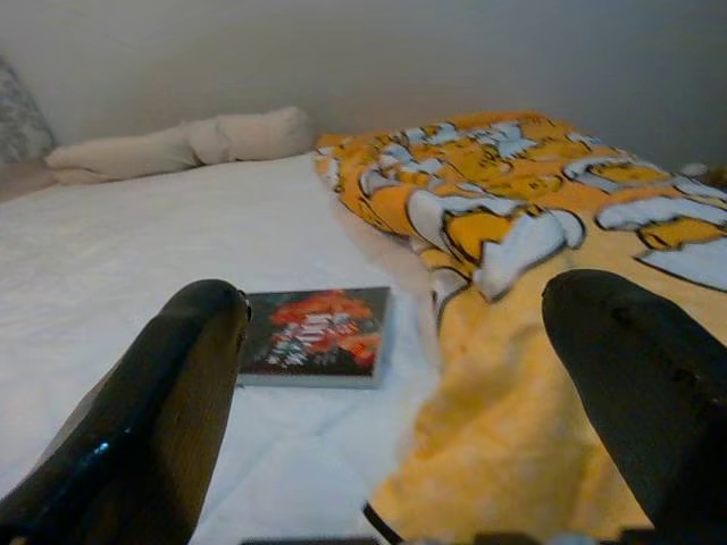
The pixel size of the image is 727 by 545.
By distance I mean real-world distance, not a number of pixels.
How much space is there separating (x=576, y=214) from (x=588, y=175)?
19.3 cm

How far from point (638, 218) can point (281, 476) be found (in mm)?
473

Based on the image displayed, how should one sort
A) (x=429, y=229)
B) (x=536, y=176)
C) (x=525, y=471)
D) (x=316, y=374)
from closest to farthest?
(x=525, y=471)
(x=316, y=374)
(x=429, y=229)
(x=536, y=176)

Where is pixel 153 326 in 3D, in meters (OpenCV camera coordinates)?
(-0.034, 0.009, 0.076)

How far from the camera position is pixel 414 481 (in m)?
0.256

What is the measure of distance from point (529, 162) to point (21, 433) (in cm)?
82.4

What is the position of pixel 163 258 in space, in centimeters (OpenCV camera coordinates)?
(-30.2, -1.7, 69.7)

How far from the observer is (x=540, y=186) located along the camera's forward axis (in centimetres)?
70.7

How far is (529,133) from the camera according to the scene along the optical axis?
1.045 m

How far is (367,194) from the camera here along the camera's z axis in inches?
25.19

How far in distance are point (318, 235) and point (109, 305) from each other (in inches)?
11.53

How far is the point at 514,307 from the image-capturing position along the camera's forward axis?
0.951ft

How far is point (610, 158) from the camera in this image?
0.801 meters

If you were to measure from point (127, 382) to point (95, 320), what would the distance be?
542 mm

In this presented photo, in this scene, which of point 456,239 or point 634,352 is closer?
point 634,352

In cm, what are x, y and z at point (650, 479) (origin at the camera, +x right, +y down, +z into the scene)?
(4.6, 3.4, 7.4)

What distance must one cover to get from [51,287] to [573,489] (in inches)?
27.40

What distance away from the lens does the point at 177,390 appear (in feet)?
0.214

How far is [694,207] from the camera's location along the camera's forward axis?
535 mm

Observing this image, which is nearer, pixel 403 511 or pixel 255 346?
pixel 403 511

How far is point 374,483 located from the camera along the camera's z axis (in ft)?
0.963

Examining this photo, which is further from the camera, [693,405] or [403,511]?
[403,511]

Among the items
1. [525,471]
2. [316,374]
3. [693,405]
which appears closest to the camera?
[693,405]
